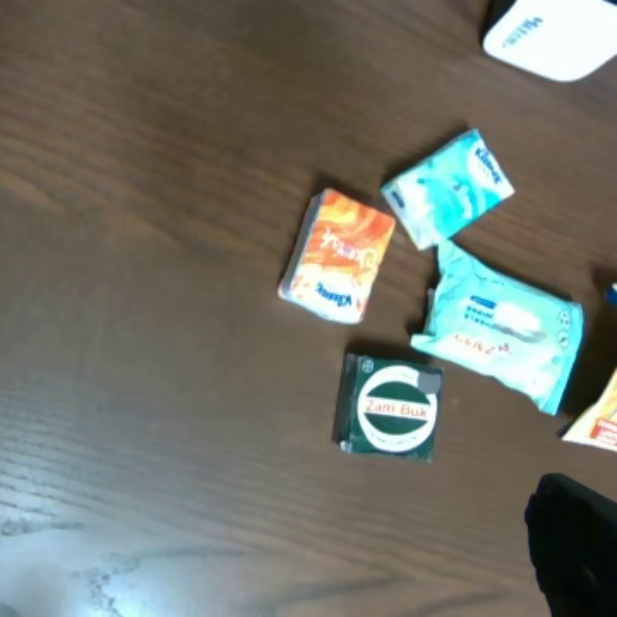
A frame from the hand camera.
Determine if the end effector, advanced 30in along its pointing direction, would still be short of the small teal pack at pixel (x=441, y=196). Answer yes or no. No
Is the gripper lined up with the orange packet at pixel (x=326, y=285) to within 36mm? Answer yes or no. No
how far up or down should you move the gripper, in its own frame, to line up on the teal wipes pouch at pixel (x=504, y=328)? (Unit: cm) down 10.2
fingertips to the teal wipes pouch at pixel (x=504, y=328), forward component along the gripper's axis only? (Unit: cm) 25.7
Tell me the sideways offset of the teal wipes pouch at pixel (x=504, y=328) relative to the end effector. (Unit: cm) right 16.5
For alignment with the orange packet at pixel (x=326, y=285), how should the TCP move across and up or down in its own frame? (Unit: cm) right 4.4, down 6.8
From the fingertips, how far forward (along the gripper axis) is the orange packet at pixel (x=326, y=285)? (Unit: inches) 9.8
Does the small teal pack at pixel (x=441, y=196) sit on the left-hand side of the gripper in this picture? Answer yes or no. No
